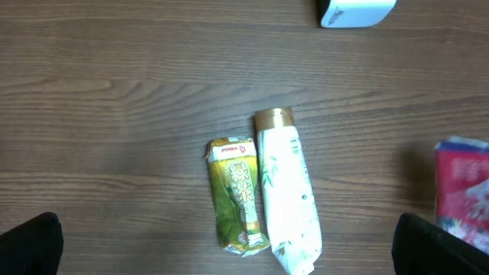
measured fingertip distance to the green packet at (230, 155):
27.6cm
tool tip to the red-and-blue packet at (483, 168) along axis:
19.3cm
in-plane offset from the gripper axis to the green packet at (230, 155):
right: 1.0cm and down: 13.0cm
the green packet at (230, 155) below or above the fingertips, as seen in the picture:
above
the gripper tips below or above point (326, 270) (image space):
above
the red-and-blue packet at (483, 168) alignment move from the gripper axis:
right: 26.6cm and down: 11.3cm
